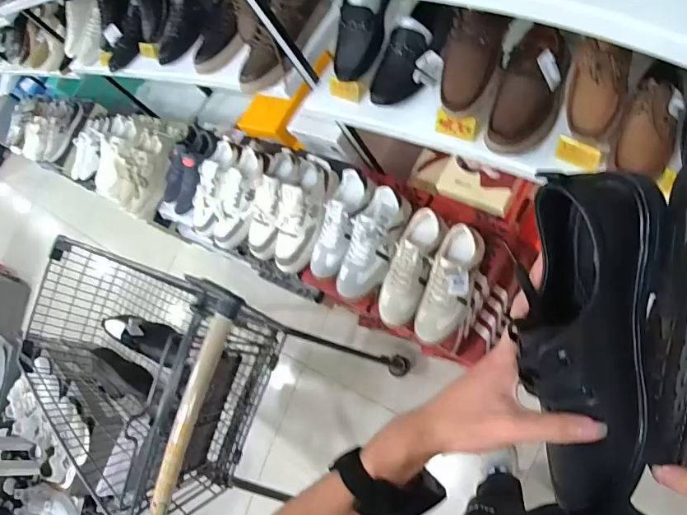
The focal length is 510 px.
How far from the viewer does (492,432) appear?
0.33m

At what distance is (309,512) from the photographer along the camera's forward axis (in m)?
0.36

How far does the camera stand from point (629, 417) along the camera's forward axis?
0.32m

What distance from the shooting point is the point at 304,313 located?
1.64 metres

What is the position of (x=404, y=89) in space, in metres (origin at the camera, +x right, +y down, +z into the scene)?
(0.099, -0.319, 0.923)

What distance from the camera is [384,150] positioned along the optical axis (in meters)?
1.49

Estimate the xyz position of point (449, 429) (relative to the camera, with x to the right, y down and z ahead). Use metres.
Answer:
(0.075, 0.126, 0.350)

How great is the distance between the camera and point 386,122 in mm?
1003

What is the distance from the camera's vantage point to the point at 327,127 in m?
1.28

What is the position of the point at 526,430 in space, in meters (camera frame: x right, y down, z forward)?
(0.124, 0.119, 0.319)

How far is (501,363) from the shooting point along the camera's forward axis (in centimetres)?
35.1

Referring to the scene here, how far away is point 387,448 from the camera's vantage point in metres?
0.36

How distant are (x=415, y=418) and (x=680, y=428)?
0.20m
